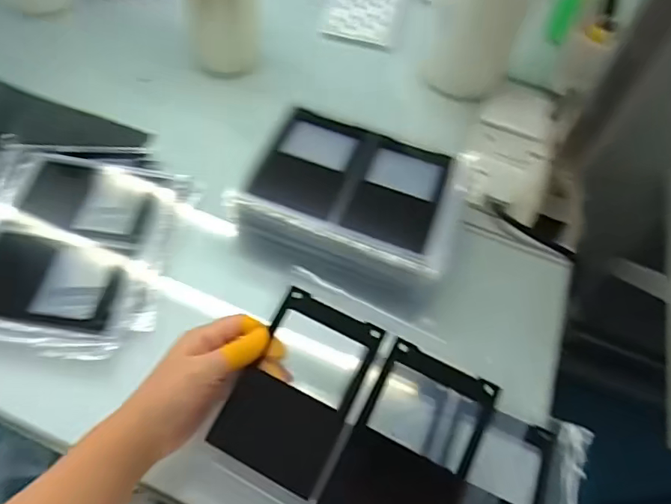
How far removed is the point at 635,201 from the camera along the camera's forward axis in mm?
824

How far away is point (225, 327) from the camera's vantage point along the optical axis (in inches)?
16.09

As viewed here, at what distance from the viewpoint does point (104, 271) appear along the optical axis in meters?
0.482

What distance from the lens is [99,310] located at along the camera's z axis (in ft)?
1.545

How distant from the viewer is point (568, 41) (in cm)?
77.3

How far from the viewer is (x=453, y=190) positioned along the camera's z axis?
0.534m

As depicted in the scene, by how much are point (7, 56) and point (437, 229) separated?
788 millimetres

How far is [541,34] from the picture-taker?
81.1 cm

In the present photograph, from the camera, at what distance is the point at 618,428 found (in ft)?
3.955

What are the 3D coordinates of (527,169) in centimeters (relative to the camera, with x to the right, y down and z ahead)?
(24.4, -10.5, 64.5)

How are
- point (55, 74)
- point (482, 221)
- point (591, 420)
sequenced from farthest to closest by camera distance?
point (591, 420) > point (55, 74) > point (482, 221)

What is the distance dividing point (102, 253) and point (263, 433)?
233mm

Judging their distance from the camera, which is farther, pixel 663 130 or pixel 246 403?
pixel 663 130

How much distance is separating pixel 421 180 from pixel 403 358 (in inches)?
8.56

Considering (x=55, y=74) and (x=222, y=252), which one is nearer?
(x=222, y=252)

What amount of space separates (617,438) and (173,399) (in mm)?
1192

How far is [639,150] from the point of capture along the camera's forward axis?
2.557 ft

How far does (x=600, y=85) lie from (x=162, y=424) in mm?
594

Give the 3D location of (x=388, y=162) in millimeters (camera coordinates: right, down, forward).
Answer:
(57, -97, 551)

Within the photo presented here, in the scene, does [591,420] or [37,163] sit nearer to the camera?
[37,163]

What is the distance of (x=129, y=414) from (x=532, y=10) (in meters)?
0.828

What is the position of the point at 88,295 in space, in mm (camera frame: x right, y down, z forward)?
(-230, 41, 473)

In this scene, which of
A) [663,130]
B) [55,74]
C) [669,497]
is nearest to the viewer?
[663,130]
